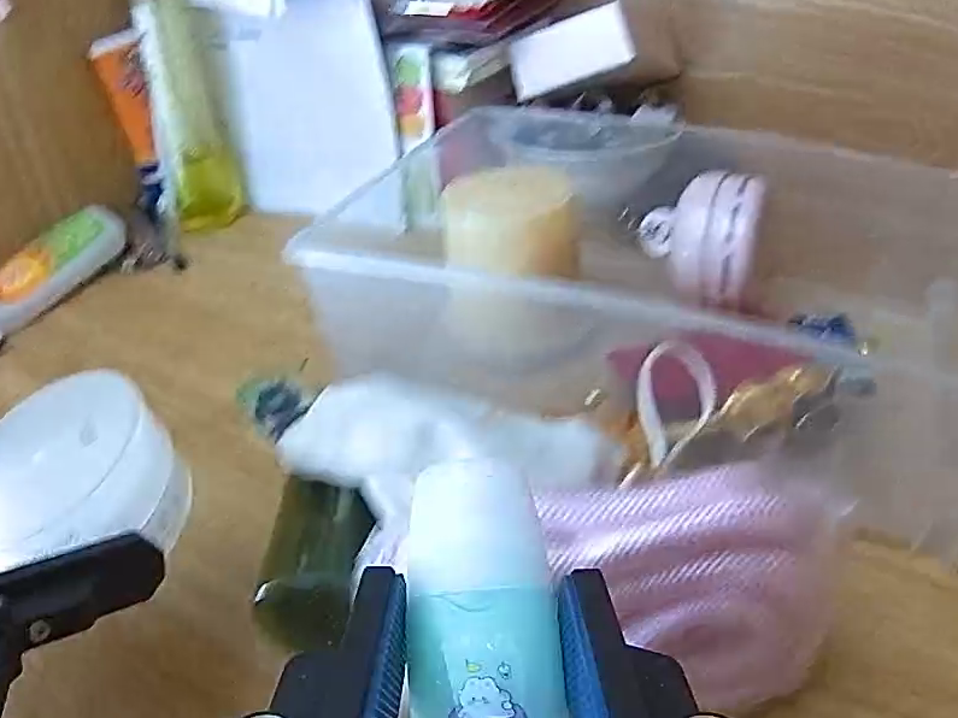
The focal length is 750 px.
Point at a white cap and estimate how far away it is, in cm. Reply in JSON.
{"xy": [477, 528], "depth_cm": 12.3}
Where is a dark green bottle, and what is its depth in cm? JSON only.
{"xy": [307, 563], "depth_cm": 19.6}
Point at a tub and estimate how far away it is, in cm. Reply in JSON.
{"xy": [72, 484], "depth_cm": 15.7}
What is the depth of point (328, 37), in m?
0.362
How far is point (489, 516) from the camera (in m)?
0.126
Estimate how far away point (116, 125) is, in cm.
46.6
